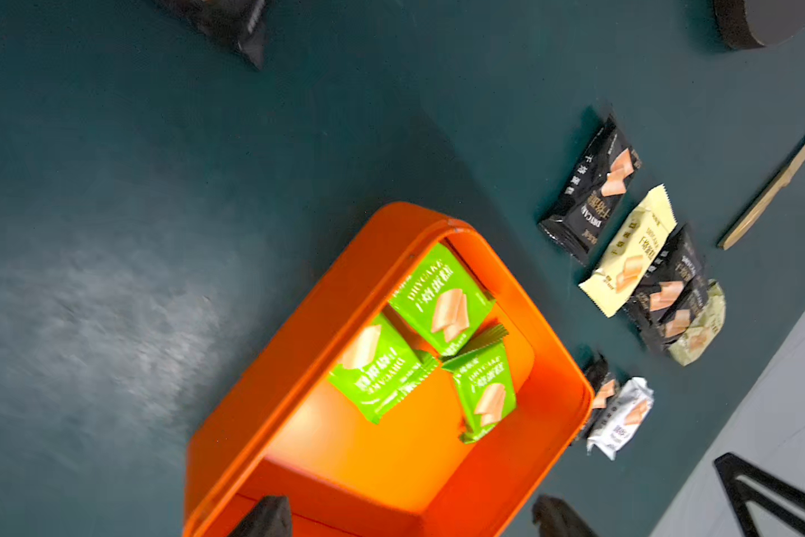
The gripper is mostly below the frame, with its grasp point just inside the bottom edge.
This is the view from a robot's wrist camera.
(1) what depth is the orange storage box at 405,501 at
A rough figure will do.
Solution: 0.28 meters
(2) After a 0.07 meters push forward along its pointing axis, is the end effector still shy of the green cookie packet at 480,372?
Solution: yes
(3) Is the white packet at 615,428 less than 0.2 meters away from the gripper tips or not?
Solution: no
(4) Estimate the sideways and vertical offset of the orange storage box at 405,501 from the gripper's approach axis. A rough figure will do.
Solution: 0.01 meters left / 0.15 meters down
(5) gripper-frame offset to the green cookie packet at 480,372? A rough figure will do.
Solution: 0.04 meters right / 0.06 meters down / 0.14 meters forward
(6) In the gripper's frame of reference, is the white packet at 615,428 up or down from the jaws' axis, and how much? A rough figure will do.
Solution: 0.17 meters down
